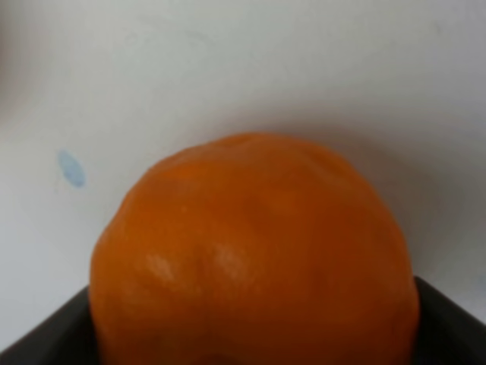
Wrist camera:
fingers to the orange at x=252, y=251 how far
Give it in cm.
~4 cm
